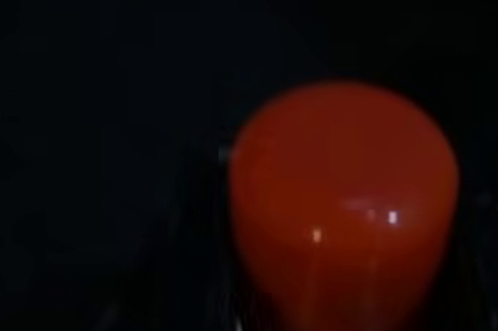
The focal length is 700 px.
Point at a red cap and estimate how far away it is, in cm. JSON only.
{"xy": [340, 175], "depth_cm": 7.4}
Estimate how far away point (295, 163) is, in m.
0.075
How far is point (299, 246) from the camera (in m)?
0.071
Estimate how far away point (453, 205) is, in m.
0.075
